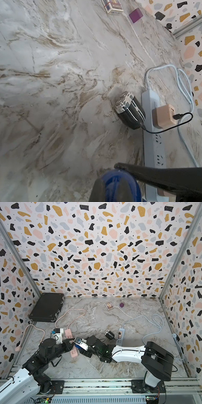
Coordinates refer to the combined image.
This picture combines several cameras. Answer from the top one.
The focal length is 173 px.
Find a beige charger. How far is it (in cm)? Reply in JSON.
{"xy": [161, 116], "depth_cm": 37.8}
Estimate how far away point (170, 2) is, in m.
0.721
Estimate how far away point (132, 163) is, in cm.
34.0
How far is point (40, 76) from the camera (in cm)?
25.6
